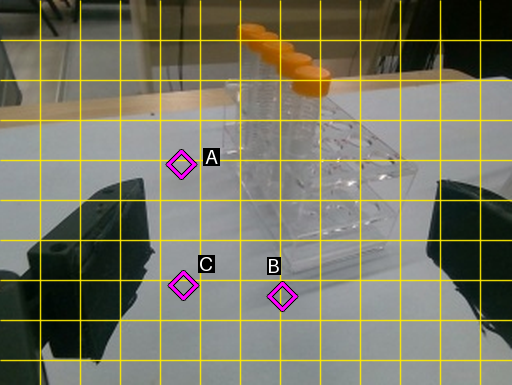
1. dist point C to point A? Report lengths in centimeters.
13.6 cm
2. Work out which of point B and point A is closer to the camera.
point B
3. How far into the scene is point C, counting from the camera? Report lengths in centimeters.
21.9 cm
